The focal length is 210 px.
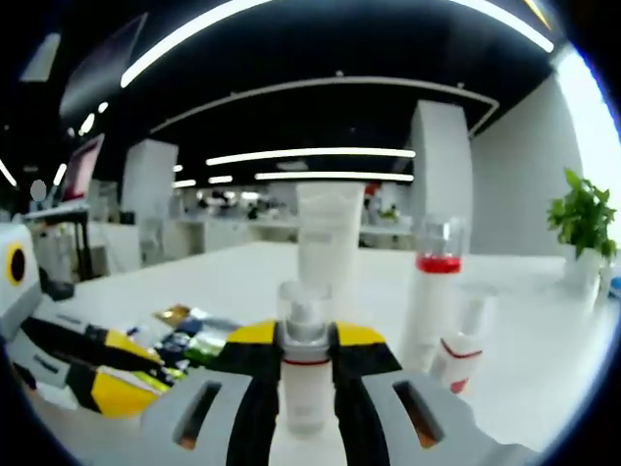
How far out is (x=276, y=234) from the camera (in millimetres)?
3143

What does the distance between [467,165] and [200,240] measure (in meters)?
3.996

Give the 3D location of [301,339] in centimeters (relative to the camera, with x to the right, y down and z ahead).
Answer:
(-0.4, 5.3, 9.4)

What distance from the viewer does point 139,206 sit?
3020mm

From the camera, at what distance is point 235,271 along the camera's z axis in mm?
536

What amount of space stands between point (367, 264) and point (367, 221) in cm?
289.2

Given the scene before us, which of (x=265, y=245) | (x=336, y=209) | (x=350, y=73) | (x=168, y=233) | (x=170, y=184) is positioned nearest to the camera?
(x=336, y=209)

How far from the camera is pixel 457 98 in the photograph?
1.891 metres

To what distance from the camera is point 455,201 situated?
7.113ft

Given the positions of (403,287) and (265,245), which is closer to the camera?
(403,287)

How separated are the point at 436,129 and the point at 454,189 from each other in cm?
84.6

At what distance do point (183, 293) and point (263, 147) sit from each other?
15.239ft

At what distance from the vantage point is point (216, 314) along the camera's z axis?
291 millimetres

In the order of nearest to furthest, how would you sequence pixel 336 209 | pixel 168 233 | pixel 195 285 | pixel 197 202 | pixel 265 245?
pixel 336 209 < pixel 195 285 < pixel 265 245 < pixel 168 233 < pixel 197 202

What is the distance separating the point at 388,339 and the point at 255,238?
107.62 inches

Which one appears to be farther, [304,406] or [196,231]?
[196,231]

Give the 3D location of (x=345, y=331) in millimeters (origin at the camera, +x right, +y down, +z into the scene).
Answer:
(18, 50, 97)

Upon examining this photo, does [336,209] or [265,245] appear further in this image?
[265,245]

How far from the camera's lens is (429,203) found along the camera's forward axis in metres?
2.278

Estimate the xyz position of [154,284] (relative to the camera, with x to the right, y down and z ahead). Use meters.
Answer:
(-0.353, 0.116, 0.367)

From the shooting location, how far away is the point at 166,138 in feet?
11.050

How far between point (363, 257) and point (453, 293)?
0.648m

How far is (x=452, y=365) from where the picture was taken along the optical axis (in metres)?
0.087
